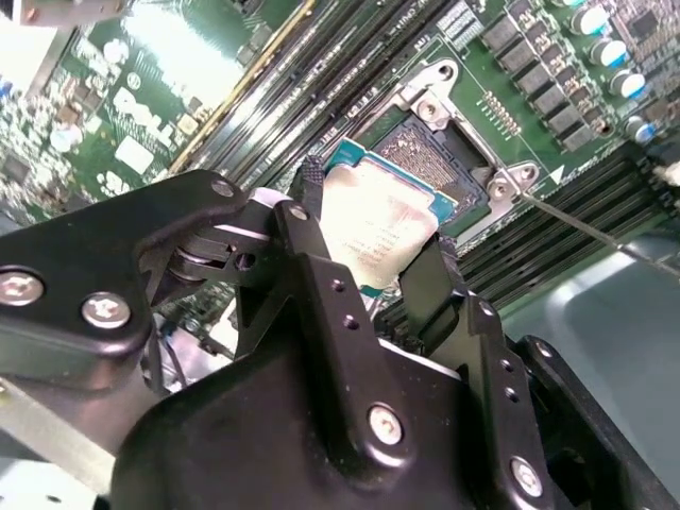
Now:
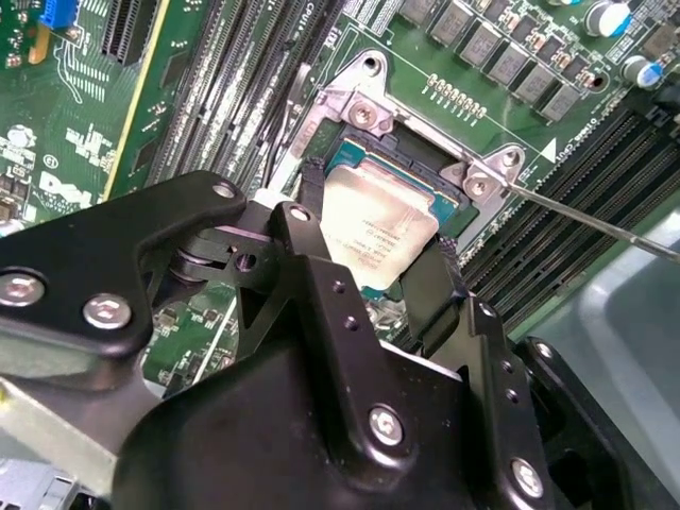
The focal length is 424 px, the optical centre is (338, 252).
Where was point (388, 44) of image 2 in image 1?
[462, 58]
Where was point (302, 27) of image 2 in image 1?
[400, 25]
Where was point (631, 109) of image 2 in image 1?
[624, 156]
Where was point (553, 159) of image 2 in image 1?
[557, 181]
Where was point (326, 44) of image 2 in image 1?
[415, 45]
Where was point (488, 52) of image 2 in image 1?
[538, 85]
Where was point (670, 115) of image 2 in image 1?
[653, 166]
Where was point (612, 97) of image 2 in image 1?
[612, 143]
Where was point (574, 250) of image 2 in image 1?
[553, 258]
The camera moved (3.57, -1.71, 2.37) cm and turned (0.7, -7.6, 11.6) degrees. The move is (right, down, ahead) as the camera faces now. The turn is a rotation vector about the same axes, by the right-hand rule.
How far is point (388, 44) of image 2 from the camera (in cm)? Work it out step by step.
Same point in image 1: (462, 58)
Lens distortion: small
Corrected for the turn = (462, 58) rotated by (-0.7, 7.6, -11.6) degrees = (481, 29)
Disparity in x = 481 - 388 = 93 px
Pixels from centre = 481 - 338 = 143 px
Depth = (focal length * move right - pixels from centre * move ahead) / disparity = (424 * 3.57 - 143 * 2.37) / 93 = (1513.68 - 338.91) / 93 = 1174.77 / 93 = 12.6 cm
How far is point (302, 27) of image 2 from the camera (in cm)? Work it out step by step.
Same point in image 1: (400, 25)
Lens distortion: small
Corrected for the turn = (400, 25) rotated by (-0.7, 7.6, -11.6) degrees = (410, 13)
Disparity in x = 410 - 302 = 108 px
Pixels from centre = 410 - 338 = 72 px
Depth = (focal length * move right - pixels from centre * move ahead) / disparity = (424 * 3.57 - 72 * 2.37) / 108 = (1513.68 - 170.64) / 108 = 1343.04 / 108 = 12.4 cm
